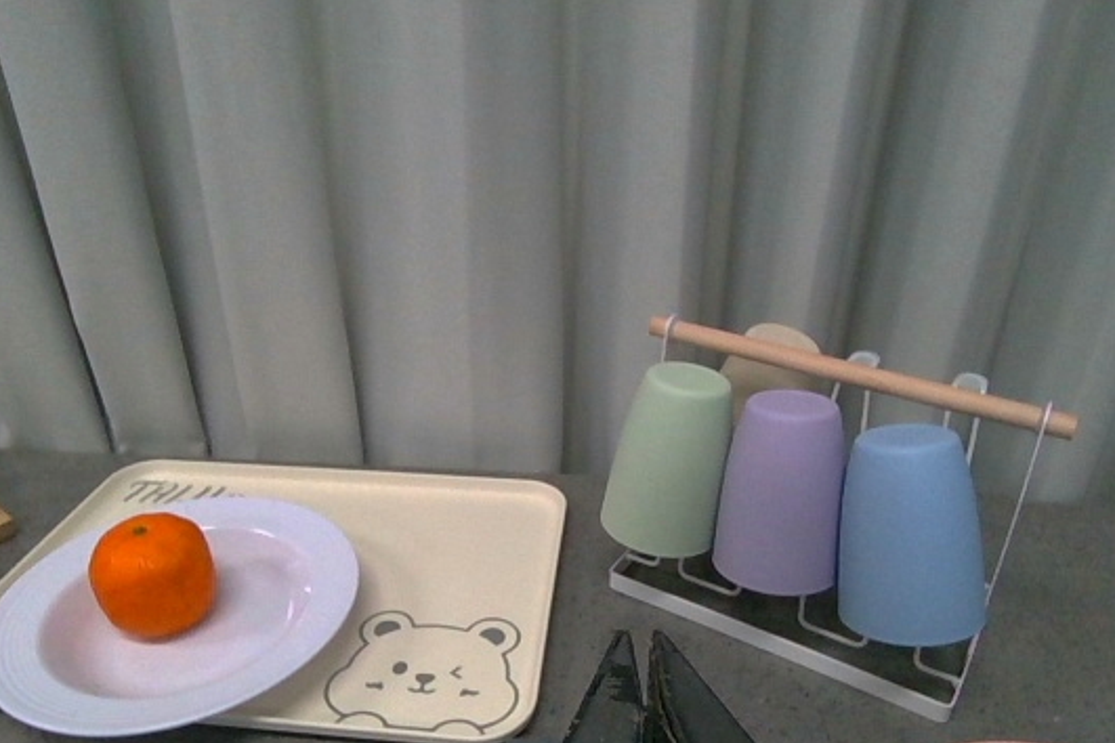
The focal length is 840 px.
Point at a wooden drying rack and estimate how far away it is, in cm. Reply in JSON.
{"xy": [1040, 420], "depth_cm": 43.7}
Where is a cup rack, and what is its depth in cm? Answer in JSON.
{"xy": [803, 630], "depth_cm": 54.0}
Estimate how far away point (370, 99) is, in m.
0.59
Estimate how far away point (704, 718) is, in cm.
8.3
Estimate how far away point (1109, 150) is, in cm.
59.5
